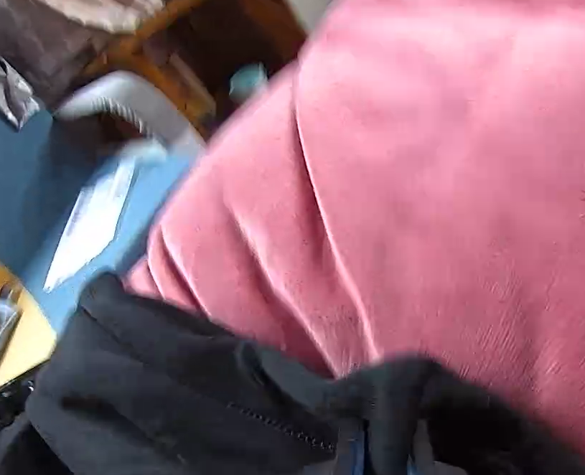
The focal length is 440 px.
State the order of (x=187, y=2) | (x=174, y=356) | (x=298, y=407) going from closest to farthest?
(x=298, y=407), (x=174, y=356), (x=187, y=2)

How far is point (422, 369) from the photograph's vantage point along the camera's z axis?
0.338 feet

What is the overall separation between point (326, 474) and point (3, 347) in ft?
3.154

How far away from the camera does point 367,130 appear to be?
18.0 cm

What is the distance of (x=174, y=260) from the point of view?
22.1 cm

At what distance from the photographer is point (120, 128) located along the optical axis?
3.933ft

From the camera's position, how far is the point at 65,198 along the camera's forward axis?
3.395ft

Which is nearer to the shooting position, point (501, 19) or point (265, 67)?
point (501, 19)

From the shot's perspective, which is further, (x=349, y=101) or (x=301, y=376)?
(x=349, y=101)

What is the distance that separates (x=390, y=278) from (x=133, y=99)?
71.3 centimetres

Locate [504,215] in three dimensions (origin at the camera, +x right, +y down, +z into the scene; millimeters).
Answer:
(63, -8, 122)

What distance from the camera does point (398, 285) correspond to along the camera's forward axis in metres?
0.134

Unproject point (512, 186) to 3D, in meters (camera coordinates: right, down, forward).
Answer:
(0.067, -0.018, 0.125)

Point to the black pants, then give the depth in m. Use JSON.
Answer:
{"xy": [154, 407], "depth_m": 0.139}

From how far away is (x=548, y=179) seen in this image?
11.9cm

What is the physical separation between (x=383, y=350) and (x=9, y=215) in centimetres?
111.7

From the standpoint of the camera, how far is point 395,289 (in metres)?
0.134

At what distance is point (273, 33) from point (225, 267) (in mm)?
1174
